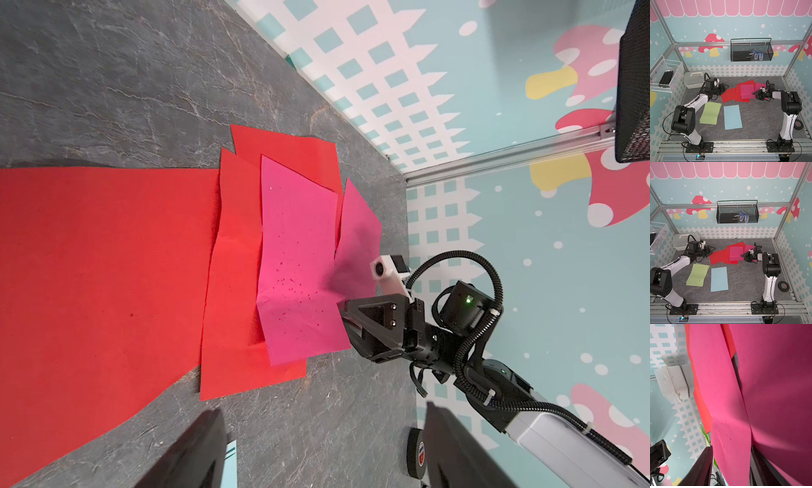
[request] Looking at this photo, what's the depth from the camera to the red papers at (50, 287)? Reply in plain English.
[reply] The distance from the camera to the red papers at (50, 287) is 170 mm.
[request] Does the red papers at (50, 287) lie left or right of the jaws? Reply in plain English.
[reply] Measured against the claw, the red papers at (50, 287) lie left.
